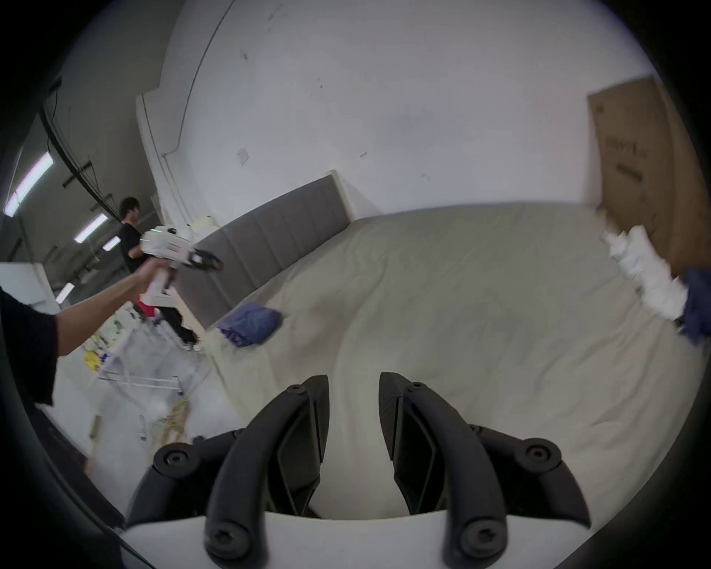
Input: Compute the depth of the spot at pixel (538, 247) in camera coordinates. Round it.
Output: ~44 centimeters
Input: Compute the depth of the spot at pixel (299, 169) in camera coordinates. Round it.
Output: ~146 centimeters
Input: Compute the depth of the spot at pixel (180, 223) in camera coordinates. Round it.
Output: ~334 centimeters
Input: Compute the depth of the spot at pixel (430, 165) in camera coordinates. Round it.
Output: ~93 centimeters
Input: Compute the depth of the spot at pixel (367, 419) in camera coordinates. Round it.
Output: ~28 centimeters
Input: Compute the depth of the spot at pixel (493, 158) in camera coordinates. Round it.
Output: ~71 centimeters
